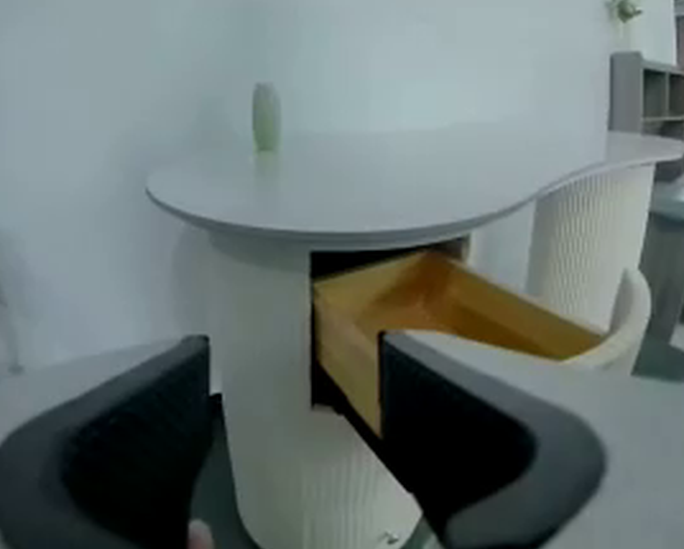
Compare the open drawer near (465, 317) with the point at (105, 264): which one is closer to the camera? The closer one is the open drawer near (465, 317).
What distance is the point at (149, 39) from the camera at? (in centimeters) Close to 60.6 centimeters.
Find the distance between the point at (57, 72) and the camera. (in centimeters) Looks like 55.5 centimeters.
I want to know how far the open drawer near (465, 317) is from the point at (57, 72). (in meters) About 0.836 meters apart.
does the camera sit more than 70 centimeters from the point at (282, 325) No.
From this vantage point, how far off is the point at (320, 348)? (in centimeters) That's 43.8 centimeters.
